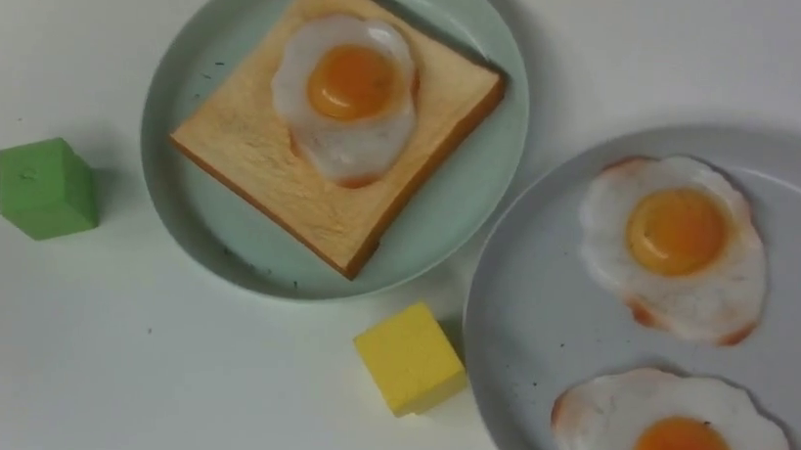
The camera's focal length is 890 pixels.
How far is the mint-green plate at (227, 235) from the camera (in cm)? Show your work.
True size ≈ 18.9 cm
Opposite edges: (142, 125), (527, 125)
Size in pixels = 527 - 142 = 385 px
Distance = focal length * true size / size in pixels = 890 * 18.9 / 385 = 43.7 cm
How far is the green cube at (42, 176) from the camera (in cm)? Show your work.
True size ≈ 4.7 cm
Opposite edges: (35, 143), (55, 236)
Size in pixels = sqrt((55 - 35)^2 + (236 - 143)^2) = 95 px
Distance = focal length * true size / size in pixels = 890 * 4.7 / 95 = 44.0 cm
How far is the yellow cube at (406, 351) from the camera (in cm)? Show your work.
True size ≈ 4.2 cm
Opposite edges: (388, 319), (436, 404)
Size in pixels = sqrt((436 - 388)^2 + (404 - 319)^2) = 98 px
Distance = focal length * true size / size in pixels = 890 * 4.2 / 98 = 38.1 cm
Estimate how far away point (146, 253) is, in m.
0.45
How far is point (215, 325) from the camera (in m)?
0.43
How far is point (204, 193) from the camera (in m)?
0.45
